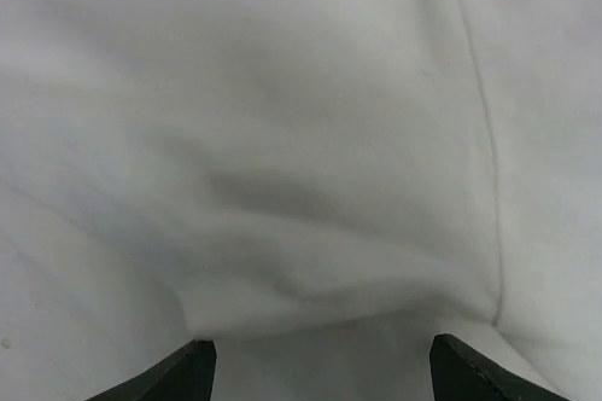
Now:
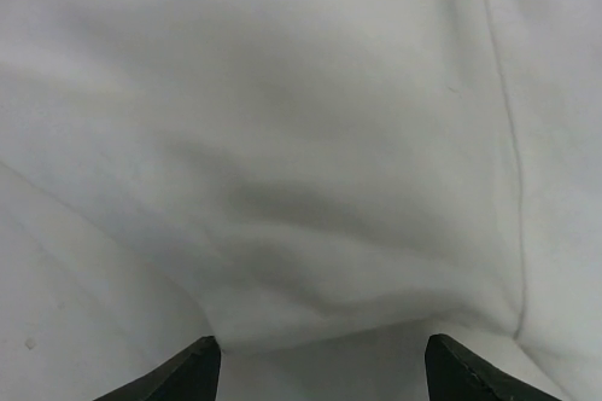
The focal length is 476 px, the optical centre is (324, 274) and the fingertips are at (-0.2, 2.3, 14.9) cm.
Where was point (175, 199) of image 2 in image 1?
[158, 194]
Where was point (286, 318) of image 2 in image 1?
[270, 309]
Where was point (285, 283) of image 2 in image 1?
[268, 273]
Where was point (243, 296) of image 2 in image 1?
[225, 288]
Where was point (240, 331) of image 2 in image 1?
[224, 323]
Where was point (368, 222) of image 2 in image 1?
[348, 211]
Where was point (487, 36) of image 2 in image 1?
[459, 18]
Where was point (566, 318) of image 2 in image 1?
[545, 304]
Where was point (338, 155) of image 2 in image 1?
[317, 144]
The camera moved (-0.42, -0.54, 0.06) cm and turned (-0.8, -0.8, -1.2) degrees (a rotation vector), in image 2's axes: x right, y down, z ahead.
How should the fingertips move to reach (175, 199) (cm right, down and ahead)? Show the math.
Same point in image 1: (158, 194)
Lens distortion: small
Without the rotation = (158, 194) rotated by (0.8, 0.8, 1.2) degrees = (167, 184)
Shift in y = 184 - 199 = -15 px
Pixels from centre = 184 - 274 = -90 px
Depth = (focal length * move down - pixels from centre * move ahead) / shift = (476 * (-0.54) - (-90) * 0.06) / (-15) = (-257.04 - (-5.4)) / (-15) = -251.64 / (-15) = 16.8 cm
Right of the camera = (x - centre x) * depth / focal length = (175 - 324) * 16.8 / 476 = -5.3 cm
Down from the camera = (y - centre y) * depth / focal length = (199 - 274) * 16.8 / 476 = -2.6 cm
From the fingertips = (right, down, depth) - fingertips = (-5.3, -2.6, 16.8) - (-0.2, 2.3, 14.9) = (-5.1, -4.9, 1.9) cm
Between the fingers? no
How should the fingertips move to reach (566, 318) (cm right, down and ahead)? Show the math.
Same point in image 1: (545, 304)
Lens distortion: small
Without the rotation = (545, 304) rotated by (0.8, 0.8, 1.2) degrees = (552, 302)
Shift in y = 302 - 318 = -16 px
Pixels from centre = 302 - 274 = 28 px
Depth = (focal length * move down - pixels from centre * move ahead) / shift = (476 * (-0.54) - 28 * 0.06) / (-16) = (-257.04 - 1.68) / (-16) = -258.72 / (-16) = 16.2 cm
Right of the camera = (x - centre x) * depth / focal length = (566 - 324) * 16.2 / 476 = 8.2 cm
Down from the camera = (y - centre y) * depth / focal length = (318 - 274) * 16.2 / 476 = 1.5 cm
From the fingertips = (right, down, depth) - fingertips = (8.2, 1.5, 16.2) - (-0.2, 2.3, 14.9) = (8.4, -0.8, 1.3) cm
Between the fingers? no
